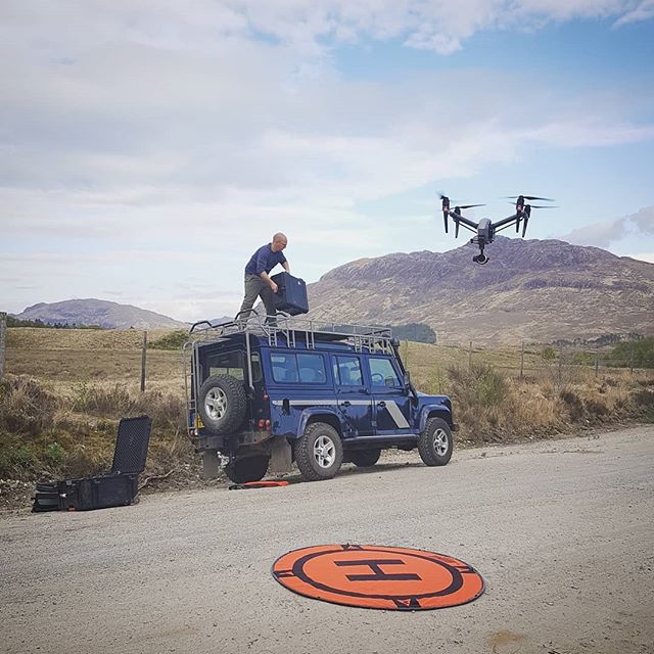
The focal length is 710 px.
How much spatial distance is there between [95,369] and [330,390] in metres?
23.4

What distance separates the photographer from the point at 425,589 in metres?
4.94

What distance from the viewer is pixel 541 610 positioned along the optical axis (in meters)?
4.59

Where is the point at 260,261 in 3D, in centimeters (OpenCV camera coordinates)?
(-111, -109, 1180)

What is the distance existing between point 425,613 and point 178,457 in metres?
8.68

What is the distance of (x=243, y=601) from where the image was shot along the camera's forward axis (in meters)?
4.64

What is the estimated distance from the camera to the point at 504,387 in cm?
2162

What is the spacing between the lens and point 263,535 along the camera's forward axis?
21.6 feet

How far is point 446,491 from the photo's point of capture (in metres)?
9.32

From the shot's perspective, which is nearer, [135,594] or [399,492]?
[135,594]

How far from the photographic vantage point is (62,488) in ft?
28.4

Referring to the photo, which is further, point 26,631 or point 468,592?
point 468,592

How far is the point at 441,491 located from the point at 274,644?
18.6 feet

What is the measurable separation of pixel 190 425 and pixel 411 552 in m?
6.02

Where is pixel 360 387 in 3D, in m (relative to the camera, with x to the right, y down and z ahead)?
(0.56, 1.03, 12.13)

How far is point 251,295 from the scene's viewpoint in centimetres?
1195

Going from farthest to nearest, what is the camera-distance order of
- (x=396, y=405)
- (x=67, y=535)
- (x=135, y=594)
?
(x=396, y=405) → (x=67, y=535) → (x=135, y=594)

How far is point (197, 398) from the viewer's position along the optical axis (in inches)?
432

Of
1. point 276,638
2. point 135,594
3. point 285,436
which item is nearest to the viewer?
point 276,638

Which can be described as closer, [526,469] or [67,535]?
[67,535]

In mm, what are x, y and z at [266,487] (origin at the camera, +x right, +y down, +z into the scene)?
(-877, 2323, 10305)

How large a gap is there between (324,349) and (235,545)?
574 centimetres

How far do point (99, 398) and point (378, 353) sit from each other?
5681 millimetres
